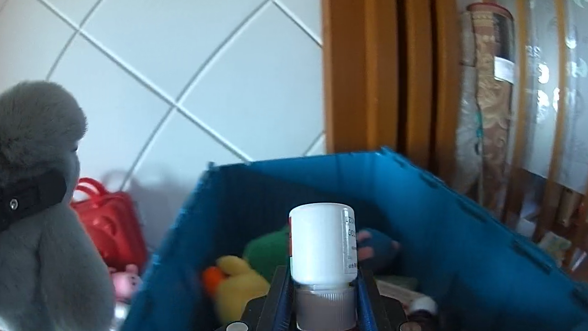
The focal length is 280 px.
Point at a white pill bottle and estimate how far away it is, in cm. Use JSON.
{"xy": [323, 244], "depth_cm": 11.0}
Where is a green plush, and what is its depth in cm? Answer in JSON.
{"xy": [264, 253], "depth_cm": 38.1}
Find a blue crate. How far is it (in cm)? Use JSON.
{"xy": [496, 286], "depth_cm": 28.3}
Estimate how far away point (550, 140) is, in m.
0.953
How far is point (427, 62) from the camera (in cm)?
78.6
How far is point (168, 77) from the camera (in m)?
0.645
